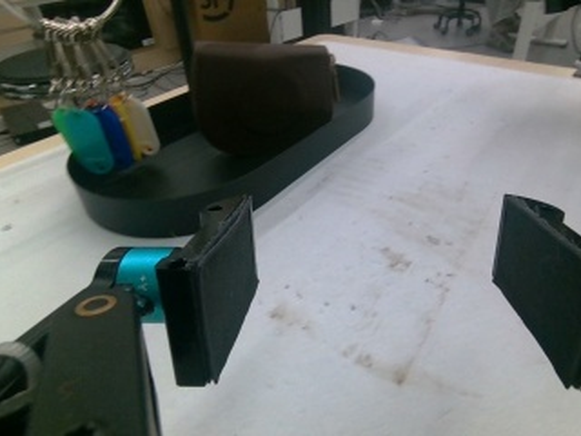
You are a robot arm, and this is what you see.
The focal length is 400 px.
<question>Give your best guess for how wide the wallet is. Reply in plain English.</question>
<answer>The true width of the wallet is 110 mm.</answer>
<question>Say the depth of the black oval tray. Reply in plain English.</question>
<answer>The picture puts the black oval tray at a depth of 312 mm.</answer>
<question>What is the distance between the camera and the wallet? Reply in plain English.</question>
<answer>Measured from the camera, the wallet is 288 mm away.</answer>
